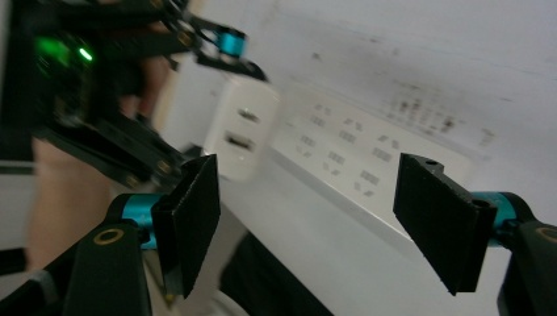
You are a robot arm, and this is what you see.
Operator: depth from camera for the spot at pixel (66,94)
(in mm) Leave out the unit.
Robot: 149
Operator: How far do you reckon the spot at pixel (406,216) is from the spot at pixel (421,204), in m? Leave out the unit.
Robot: 0.014
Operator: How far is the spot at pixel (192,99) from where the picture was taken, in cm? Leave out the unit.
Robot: 53.2
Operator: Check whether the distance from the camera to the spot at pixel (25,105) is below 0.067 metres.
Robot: no
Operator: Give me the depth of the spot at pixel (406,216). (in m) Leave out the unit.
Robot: 0.104
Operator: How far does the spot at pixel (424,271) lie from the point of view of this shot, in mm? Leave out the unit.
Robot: 269
